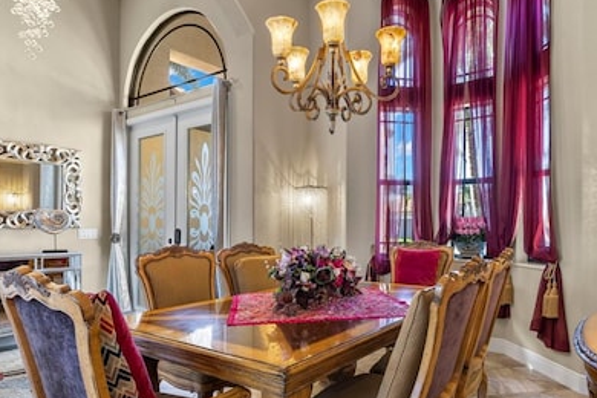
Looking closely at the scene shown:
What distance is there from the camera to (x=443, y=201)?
4170 mm

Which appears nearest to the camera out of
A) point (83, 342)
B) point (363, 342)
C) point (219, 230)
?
point (83, 342)

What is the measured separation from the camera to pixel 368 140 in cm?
442

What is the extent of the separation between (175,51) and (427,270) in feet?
13.3

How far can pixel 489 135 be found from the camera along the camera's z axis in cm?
396

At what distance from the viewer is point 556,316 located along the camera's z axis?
3.00m

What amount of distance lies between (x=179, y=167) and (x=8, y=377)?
8.56ft

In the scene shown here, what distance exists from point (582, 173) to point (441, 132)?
1.64m

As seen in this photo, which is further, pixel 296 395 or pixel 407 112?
pixel 407 112

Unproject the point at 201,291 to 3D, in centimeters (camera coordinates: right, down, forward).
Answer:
(-65, 64, 283)

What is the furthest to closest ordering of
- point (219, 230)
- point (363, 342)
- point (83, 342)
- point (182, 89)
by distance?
point (182, 89) > point (219, 230) > point (363, 342) > point (83, 342)

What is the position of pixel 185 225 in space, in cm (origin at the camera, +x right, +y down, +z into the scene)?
(-128, 34, 493)

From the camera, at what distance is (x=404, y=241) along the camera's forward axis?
4222 millimetres

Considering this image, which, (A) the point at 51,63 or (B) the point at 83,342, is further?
(A) the point at 51,63

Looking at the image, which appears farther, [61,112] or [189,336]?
[61,112]

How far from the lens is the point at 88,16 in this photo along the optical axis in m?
5.41

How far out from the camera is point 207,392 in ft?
6.81

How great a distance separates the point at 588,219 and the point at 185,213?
13.0 ft

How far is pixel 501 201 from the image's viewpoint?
3.78m

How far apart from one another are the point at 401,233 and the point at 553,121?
5.50ft

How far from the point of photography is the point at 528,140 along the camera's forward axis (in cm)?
351

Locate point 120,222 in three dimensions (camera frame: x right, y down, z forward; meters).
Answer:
(-2.15, 0.32, 5.28)

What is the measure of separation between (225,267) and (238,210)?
4.38 ft
